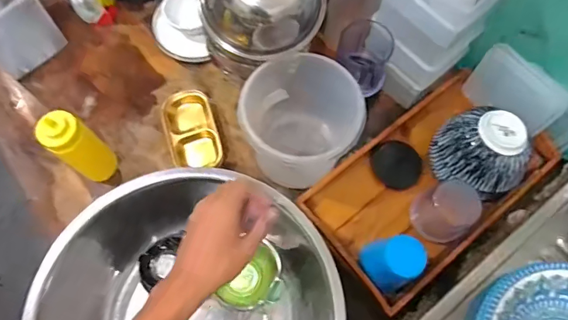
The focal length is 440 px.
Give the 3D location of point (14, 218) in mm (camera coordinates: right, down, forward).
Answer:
(-855, 185, 1383)

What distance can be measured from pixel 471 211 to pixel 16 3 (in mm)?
788

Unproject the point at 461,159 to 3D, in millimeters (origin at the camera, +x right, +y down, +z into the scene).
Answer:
(274, 0, 674)

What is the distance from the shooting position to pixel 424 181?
0.728 metres

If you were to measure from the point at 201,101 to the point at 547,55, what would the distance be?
0.543 metres

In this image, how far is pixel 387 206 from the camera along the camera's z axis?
0.720 m

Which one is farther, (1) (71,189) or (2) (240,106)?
(1) (71,189)

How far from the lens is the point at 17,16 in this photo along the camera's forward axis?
723 millimetres

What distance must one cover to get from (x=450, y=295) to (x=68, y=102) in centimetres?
71.8

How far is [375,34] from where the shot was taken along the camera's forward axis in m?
0.713

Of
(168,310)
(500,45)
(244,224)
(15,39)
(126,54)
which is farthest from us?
(126,54)

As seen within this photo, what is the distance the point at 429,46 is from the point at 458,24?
0.052 metres

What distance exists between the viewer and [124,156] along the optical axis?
0.763 metres

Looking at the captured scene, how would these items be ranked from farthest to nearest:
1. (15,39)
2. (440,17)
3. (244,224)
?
1. (15,39)
2. (440,17)
3. (244,224)

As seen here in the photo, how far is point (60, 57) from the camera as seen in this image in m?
0.811

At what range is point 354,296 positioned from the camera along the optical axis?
0.661 metres

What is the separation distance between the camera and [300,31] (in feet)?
2.053

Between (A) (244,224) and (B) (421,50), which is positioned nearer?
(A) (244,224)

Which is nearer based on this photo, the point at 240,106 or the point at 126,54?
the point at 240,106

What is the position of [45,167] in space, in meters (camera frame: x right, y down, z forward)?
(-0.413, 0.014, 0.754)

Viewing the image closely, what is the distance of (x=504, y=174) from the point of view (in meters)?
0.660

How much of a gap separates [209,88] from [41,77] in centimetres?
30.9

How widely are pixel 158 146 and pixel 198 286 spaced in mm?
376
